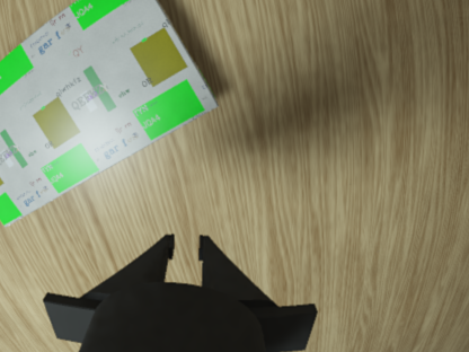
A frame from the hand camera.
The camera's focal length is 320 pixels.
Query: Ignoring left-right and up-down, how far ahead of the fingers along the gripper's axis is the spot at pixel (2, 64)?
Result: 4.2cm.
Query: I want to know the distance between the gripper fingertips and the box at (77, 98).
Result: 11.3cm.
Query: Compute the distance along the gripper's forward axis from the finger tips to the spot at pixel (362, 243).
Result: 8.3cm.
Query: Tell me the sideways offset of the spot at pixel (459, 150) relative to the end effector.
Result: Right: 25.6cm.
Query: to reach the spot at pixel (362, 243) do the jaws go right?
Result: Yes.
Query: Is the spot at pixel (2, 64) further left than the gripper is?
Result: Yes.
